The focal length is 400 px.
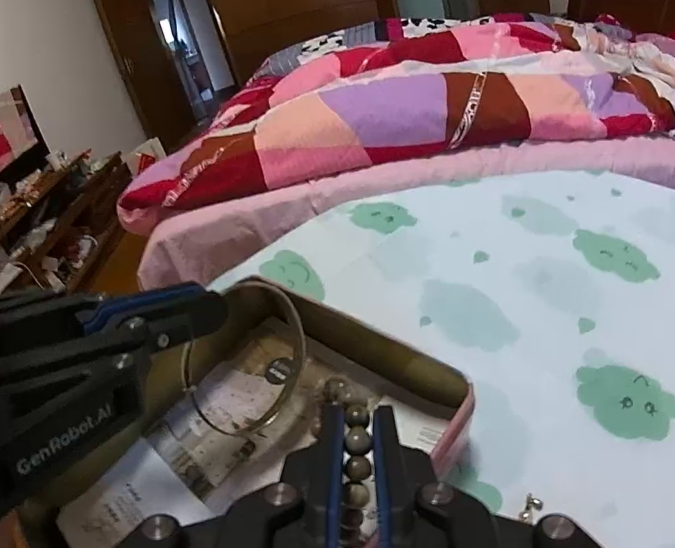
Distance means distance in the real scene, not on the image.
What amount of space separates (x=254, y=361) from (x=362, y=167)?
0.586 metres

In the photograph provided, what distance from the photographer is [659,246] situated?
0.225 m

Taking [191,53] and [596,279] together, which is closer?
[596,279]

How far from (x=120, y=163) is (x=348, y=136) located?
187.5cm

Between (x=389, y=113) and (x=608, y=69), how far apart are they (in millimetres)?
683

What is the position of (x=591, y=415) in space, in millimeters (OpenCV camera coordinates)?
(129, 68, 160)

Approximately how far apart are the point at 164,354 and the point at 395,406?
12.8cm

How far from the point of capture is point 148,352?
0.123 m

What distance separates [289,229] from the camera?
76.2 cm

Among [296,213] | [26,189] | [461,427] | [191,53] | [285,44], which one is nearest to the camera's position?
[461,427]

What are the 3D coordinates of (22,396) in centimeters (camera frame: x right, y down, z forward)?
(-8.6, 3.0, 7.7)

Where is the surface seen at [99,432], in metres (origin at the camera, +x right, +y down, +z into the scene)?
(-0.065, 0.041, 0.086)

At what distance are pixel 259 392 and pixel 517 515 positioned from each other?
0.153 m

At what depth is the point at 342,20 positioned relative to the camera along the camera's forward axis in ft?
8.511

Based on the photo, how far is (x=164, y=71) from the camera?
10.545ft

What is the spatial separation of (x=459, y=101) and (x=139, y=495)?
0.806 m

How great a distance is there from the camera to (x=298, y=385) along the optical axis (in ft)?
0.701

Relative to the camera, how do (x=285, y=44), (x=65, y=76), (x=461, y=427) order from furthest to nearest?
(x=285, y=44) → (x=65, y=76) → (x=461, y=427)

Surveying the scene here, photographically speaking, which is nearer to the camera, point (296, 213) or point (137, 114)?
point (296, 213)

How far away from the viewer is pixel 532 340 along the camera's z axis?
20.5 centimetres

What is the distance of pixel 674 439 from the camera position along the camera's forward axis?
0.131 metres

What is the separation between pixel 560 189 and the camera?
0.303 metres

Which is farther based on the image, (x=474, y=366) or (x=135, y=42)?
(x=135, y=42)
